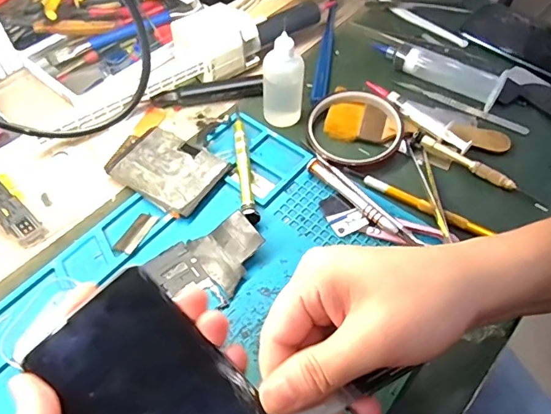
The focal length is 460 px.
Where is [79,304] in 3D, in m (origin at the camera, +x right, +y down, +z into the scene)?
(-0.097, 0.048, 0.226)

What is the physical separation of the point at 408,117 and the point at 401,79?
7.2 centimetres

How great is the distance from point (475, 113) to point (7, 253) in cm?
42.1

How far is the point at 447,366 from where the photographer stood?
29.4cm

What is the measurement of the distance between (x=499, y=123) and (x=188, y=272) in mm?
314

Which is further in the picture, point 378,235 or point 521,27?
point 521,27

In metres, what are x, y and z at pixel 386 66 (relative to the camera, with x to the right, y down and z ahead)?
(0.114, -0.143, 0.474)

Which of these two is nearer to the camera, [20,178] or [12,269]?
[12,269]

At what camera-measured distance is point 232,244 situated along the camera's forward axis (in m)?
0.343

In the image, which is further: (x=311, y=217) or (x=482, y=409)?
(x=482, y=409)

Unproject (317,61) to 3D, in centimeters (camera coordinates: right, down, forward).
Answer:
(4.3, -14.7, 47.2)

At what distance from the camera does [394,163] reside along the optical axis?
39.7cm

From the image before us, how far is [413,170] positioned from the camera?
0.392 metres

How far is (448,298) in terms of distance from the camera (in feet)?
0.662

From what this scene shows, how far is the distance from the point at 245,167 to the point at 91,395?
0.710 feet

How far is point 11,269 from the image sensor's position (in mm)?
342

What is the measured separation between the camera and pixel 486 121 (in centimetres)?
43.0

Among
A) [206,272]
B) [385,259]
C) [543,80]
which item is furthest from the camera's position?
[543,80]

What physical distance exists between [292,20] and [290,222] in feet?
0.779

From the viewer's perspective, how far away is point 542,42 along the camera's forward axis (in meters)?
0.490

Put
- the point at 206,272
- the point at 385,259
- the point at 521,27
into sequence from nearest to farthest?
the point at 385,259 → the point at 206,272 → the point at 521,27

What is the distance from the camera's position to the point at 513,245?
0.221 m

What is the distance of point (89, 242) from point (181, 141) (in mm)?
115
